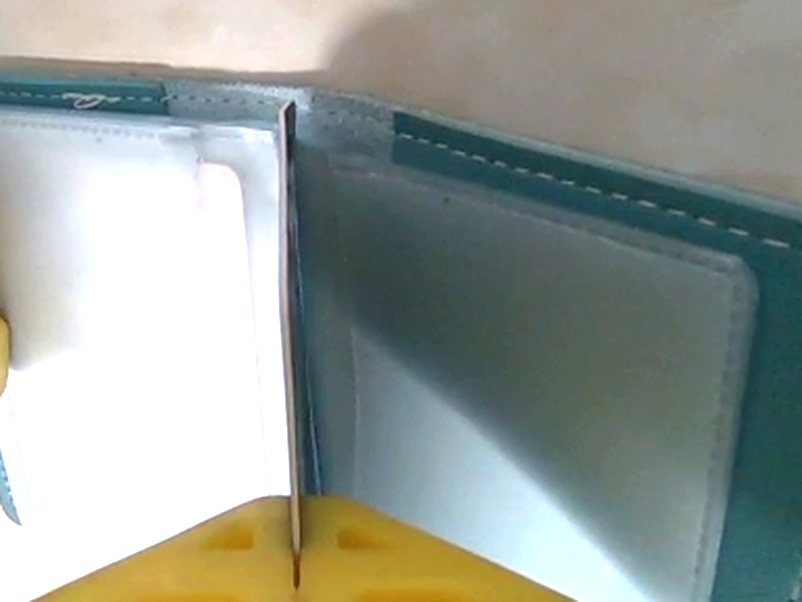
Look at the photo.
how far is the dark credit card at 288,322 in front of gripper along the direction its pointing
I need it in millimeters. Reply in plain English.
The axial distance from the jaws to the dark credit card at 288,322 is 36 mm.
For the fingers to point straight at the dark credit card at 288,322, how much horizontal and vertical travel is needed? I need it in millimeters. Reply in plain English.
The horizontal and vertical correction to target the dark credit card at 288,322 is 2 mm left and 6 mm up.
